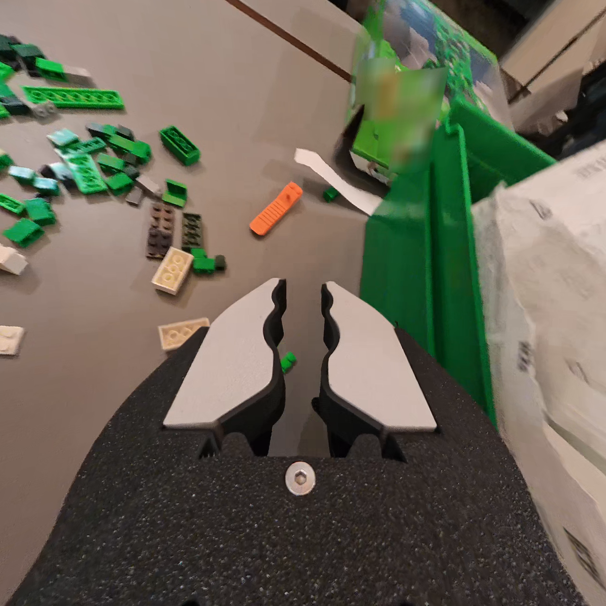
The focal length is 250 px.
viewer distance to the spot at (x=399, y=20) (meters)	0.314
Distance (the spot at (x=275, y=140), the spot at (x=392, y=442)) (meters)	0.313
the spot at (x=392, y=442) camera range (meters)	0.061
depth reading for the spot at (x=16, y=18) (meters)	0.215
